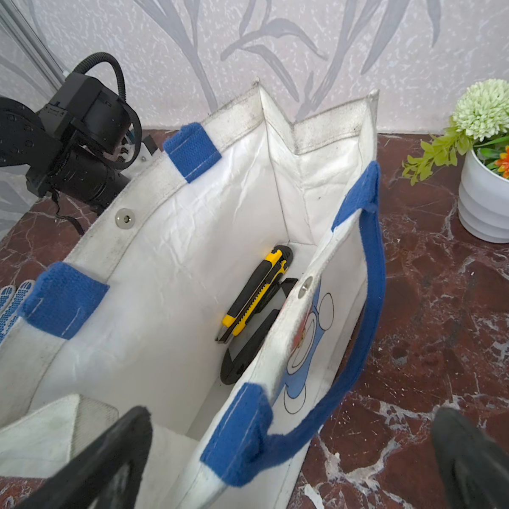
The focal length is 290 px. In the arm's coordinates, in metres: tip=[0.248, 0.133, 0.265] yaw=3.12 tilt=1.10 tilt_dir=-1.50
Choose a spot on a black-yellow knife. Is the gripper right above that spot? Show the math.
Black-yellow knife: at (254, 295)
Going straight down, the gripper lands at: (334, 461)
Error right in the picture ≈ -0.089 m
Error up in the picture ≈ 0.171 m
Picture right, in the arm's axes = (cos(yaw), sin(yaw)) = (cos(3.12), sin(3.12)) = (-1.000, 0.022)
Picture up, in the arm's axes = (-sin(yaw), cos(yaw)) = (-0.022, -1.000)
Move = error right * picture right + error up * picture up = -0.089 * (-1.000, 0.022) + 0.171 * (-0.022, -1.000) = (0.085, -0.173) m
Target = tip + move = (0.248, 0.133) + (0.085, -0.173) = (0.333, -0.040) m
Length of the move = sqrt(0.085^2 + (-0.173)^2) = 0.193 m
Lined up (within 0.02 m)? 0.193 >= 0.02, so no
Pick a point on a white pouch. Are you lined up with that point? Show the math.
White pouch: at (252, 183)
Going straight down, the gripper lands at: (334, 461)
Error right in the picture ≈ -0.057 m
Error up in the picture ≈ 0.220 m
Picture right, in the arm's axes = (cos(yaw), sin(yaw)) = (cos(3.12), sin(3.12)) = (-1.000, 0.022)
Picture up, in the arm's axes = (-sin(yaw), cos(yaw)) = (-0.022, -1.000)
Move = error right * picture right + error up * picture up = -0.057 * (-1.000, 0.022) + 0.220 * (-0.022, -1.000) = (0.052, -0.221) m
Target = tip + move = (0.248, 0.133) + (0.052, -0.221) = (0.300, -0.088) m
Length of the move = sqrt(0.052^2 + (-0.221)^2) = 0.227 m
Lined up (within 0.02 m)? 0.227 >= 0.02, so no
